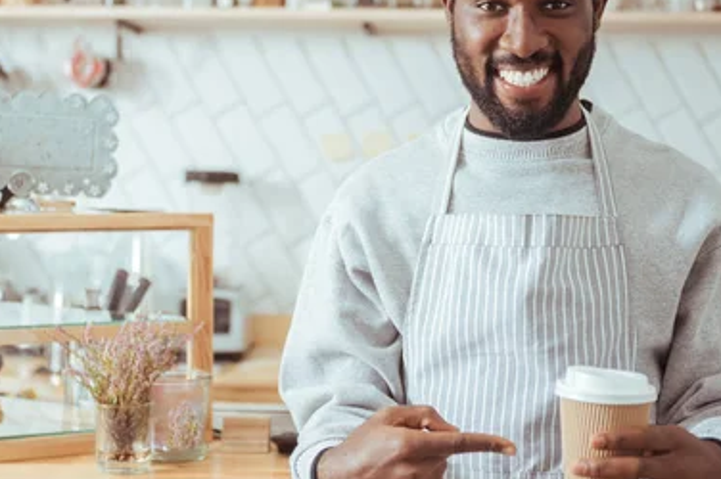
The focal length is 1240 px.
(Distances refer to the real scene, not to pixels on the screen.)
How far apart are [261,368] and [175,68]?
1.15 metres

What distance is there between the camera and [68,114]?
6.87 feet

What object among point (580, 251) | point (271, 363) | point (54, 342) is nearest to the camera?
point (580, 251)

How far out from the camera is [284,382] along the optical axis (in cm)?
150

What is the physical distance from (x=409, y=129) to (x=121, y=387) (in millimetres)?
2383

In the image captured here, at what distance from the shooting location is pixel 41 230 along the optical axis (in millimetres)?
1975

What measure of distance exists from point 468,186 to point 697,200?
0.27 meters

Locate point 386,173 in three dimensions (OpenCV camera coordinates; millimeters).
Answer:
(32, -82, 1539)

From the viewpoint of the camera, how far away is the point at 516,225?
4.77ft

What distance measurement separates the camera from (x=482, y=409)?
4.65 ft

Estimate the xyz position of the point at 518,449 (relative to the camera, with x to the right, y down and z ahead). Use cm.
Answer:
(18, 24, 142)

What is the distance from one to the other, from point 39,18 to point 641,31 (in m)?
1.96

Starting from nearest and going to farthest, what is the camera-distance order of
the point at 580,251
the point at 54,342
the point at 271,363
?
the point at 580,251 → the point at 54,342 → the point at 271,363

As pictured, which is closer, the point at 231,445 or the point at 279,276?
the point at 231,445

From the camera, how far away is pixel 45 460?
198cm

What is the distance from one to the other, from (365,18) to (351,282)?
8.03 feet

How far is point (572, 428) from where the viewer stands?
4.05ft

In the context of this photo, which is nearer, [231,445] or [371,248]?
[371,248]

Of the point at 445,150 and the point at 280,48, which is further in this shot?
the point at 280,48

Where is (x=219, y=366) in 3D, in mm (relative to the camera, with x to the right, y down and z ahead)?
(-417, 377, 3666)

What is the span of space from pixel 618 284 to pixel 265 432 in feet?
2.66

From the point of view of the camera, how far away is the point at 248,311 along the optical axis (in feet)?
13.5

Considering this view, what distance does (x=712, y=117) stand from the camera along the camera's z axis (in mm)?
4063
